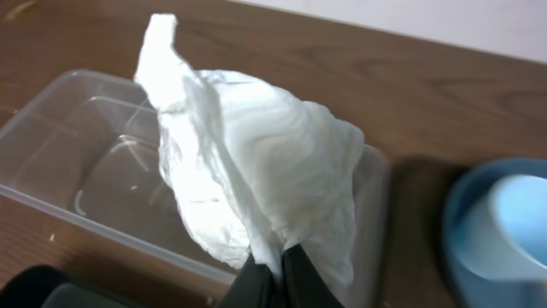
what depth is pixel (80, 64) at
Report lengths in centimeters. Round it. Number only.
43
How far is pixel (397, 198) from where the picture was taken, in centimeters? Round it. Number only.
31
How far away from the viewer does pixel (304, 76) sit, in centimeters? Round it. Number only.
41
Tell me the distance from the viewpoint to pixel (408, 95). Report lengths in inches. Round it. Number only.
15
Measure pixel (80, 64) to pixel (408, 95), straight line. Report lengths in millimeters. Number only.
494
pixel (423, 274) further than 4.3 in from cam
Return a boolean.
True
